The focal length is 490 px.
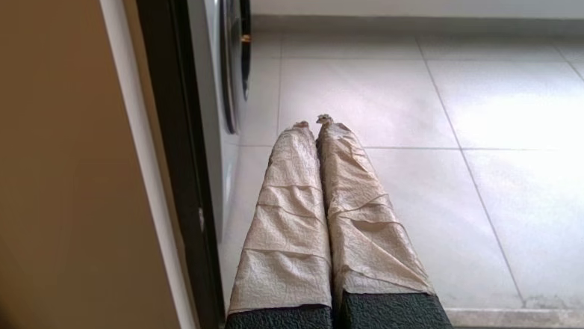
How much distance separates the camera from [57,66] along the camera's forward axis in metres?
0.479

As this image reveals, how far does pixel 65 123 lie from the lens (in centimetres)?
52.6

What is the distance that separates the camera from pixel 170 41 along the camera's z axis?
1.803 feet

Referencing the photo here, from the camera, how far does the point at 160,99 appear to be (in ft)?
1.979

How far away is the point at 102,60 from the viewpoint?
0.472m

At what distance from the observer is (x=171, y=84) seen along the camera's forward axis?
0.590 metres

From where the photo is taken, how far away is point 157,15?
52.8 centimetres

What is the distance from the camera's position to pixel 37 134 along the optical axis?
0.537 metres

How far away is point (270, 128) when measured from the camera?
165.6cm

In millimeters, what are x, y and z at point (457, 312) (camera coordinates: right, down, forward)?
(379, 342, 1136)
